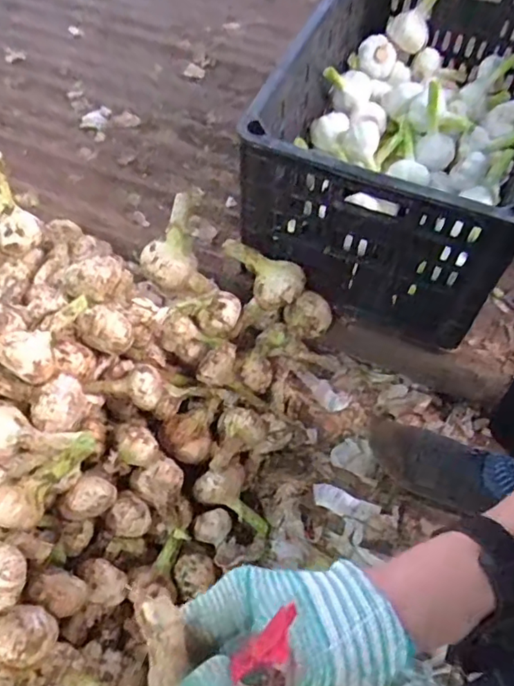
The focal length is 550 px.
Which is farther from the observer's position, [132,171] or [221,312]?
[132,171]

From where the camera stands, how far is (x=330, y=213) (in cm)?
61.3

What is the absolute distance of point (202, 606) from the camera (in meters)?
0.25

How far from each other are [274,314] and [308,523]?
0.889 feet

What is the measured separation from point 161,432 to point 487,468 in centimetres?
39.6

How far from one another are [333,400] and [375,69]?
19.63 inches

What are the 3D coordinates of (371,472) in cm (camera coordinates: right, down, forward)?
(15.2, 17.2, 71.7)

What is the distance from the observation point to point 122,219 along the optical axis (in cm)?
84.0

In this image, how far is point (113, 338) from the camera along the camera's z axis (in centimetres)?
58.0

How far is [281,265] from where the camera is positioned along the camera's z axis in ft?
2.25

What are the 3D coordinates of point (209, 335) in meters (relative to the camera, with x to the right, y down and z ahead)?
(-0.059, -0.009, 0.683)

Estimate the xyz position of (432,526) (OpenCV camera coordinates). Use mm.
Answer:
(219, 231, 676)

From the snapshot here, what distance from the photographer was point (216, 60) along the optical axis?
1085 millimetres

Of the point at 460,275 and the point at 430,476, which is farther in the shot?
the point at 430,476

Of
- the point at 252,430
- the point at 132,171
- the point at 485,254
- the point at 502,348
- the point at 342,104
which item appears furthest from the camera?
the point at 132,171

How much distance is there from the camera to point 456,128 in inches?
30.15

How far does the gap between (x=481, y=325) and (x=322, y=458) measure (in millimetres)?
281

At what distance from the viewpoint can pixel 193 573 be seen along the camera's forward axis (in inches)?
22.74

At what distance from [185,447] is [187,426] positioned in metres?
0.03

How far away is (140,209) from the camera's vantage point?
0.85m

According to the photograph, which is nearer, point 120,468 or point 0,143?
point 120,468

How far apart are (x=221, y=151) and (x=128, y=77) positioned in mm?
244

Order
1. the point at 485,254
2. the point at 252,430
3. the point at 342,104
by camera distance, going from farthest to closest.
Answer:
1. the point at 342,104
2. the point at 252,430
3. the point at 485,254
